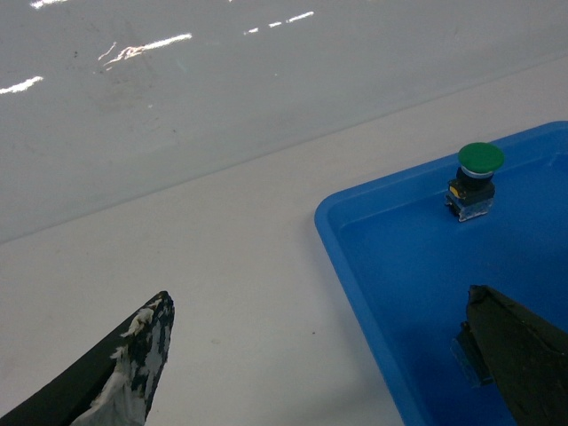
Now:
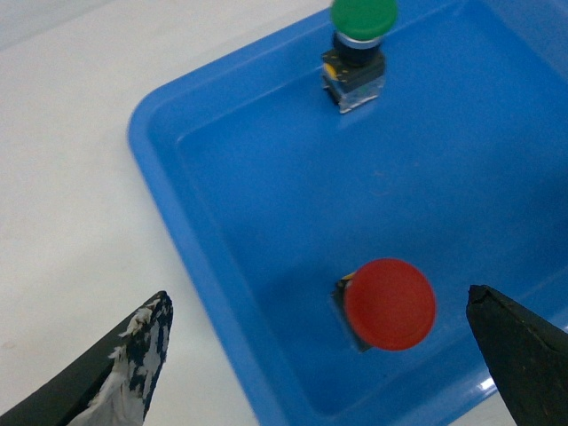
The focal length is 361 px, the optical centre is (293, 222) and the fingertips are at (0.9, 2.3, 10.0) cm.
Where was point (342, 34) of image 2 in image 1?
[465, 168]
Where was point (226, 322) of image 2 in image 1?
[382, 351]
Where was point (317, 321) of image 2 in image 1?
[441, 362]
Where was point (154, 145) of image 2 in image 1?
[331, 226]
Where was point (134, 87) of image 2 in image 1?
[311, 193]
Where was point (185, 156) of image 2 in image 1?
[346, 238]
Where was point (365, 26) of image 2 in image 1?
[482, 164]
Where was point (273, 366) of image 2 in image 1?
[413, 387]
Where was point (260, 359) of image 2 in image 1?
[406, 380]
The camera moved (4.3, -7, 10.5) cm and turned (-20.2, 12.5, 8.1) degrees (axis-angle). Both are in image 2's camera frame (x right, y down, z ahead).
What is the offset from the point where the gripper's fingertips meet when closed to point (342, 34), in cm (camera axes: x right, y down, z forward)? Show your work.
In image 1: (465, 168)
Lens distortion: small, but the shift is too small to rely on once the turn is undone
Depth ≈ 20.1 cm
Right of the camera ≈ 2.8 cm
Down from the camera ≈ -10.6 cm
Offset = (right, down, depth) - fingertips = (2.8, -10.6, 20.1) - (0.9, 2.3, 10.0) = (1.9, -12.9, 10.1) cm
Between the fingers? no
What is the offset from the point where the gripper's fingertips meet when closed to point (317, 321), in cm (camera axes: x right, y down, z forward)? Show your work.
In image 1: (441, 362)
Lens distortion: small
Without the rotation = (441, 362) rotated by (20.2, -12.5, -8.1) degrees = (357, 210)
Parallax in y = 210 - 321 = -111 px
Pixels from centre = 210 - 222 = -12 px
Depth = (focal length × move down - pixels from centre × move ahead) / parallax = (361 × (-7) - (-12) × 10.5) / (-111) = (-2527 - (-126)) / (-111) = -2401 / (-111) = 21.6 cm
Right of the camera = (x - centre x) × depth / focal length = (317 - 293) × 21.6 / 361 = 1.4 cm
Down from the camera = (y - centre y) × depth / focal length = (321 - 222) × 21.6 / 361 = 5.9 cm
Offset = (right, down, depth) - fingertips = (1.4, 5.9, 21.6) - (0.9, 2.3, 10.0) = (0.5, 3.6, 11.6) cm
Between the fingers? no
